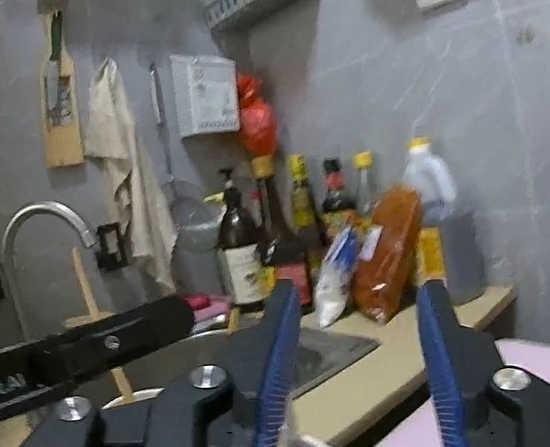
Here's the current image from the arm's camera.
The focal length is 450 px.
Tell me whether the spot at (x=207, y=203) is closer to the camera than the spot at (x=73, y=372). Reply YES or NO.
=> NO
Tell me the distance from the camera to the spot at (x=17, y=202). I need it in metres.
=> The depth is 0.68 m.
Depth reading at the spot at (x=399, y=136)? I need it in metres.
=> About 0.74 m.
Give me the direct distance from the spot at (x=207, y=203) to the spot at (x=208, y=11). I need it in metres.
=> approx 0.42 m
